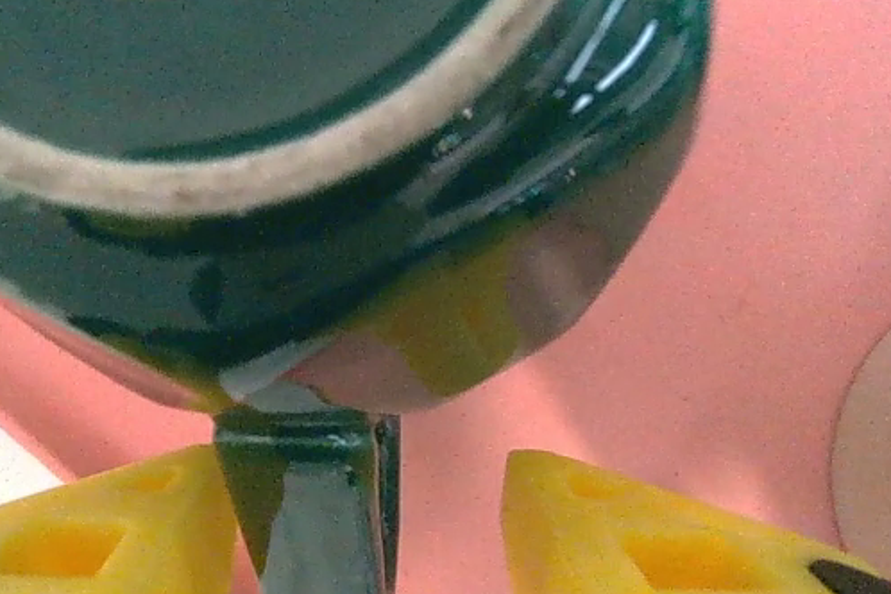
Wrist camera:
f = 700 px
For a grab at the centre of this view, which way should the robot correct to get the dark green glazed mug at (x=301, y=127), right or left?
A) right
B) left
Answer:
B
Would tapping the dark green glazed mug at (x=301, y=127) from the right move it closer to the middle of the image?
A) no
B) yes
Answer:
A
